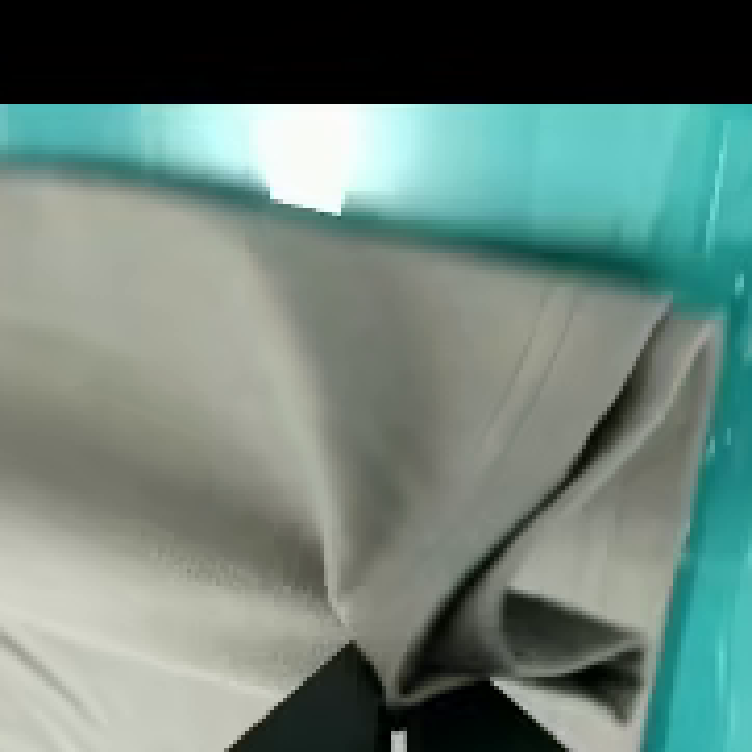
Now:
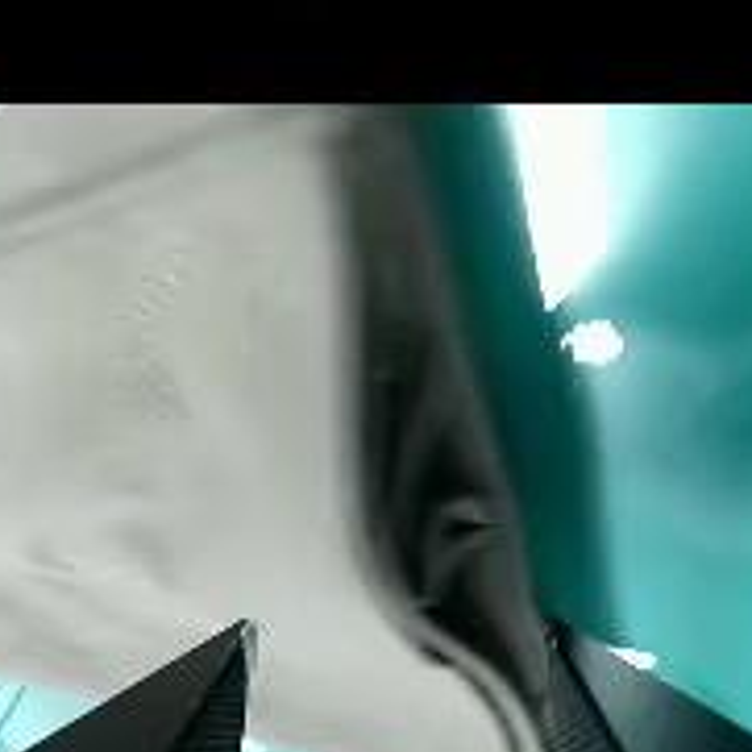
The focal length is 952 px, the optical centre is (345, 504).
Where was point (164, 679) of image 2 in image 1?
on the gripper
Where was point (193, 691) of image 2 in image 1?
on the gripper
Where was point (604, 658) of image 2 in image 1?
on the gripper
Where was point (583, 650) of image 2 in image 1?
on the gripper
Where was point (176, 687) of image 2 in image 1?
on the gripper
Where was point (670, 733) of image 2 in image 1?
on the gripper
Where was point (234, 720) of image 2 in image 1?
on the gripper
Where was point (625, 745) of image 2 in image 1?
on the gripper
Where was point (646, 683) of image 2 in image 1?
on the gripper
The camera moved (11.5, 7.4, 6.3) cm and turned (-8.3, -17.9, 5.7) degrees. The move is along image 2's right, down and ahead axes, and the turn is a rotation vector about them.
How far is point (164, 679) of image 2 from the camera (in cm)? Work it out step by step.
Match in image 1: it moves with the camera, so can't triangulate
Depth ≈ 13.8 cm
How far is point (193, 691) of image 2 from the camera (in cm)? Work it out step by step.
Match in image 1: it moves with the camera, so can't triangulate
Depth ≈ 13.4 cm
